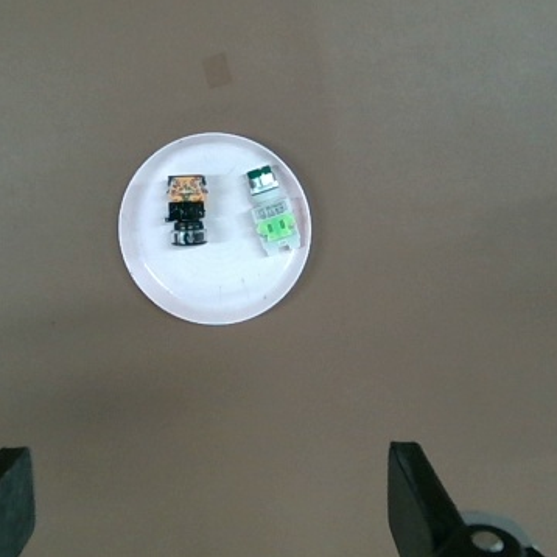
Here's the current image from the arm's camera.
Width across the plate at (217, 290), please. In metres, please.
around 0.186 m

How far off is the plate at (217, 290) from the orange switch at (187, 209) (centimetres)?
around 8.7 cm

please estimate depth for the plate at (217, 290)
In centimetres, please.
around 59.6 cm

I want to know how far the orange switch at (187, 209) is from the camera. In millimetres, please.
around 571 mm

